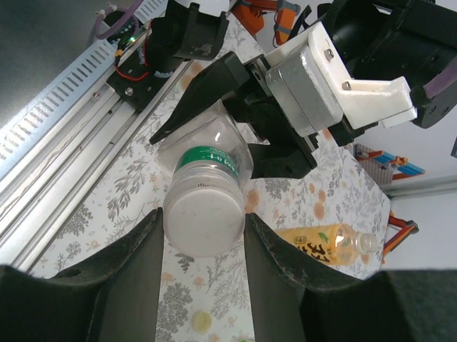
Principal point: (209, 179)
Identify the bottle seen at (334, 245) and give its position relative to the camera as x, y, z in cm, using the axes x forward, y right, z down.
(43.8, 18.1, 9.4)
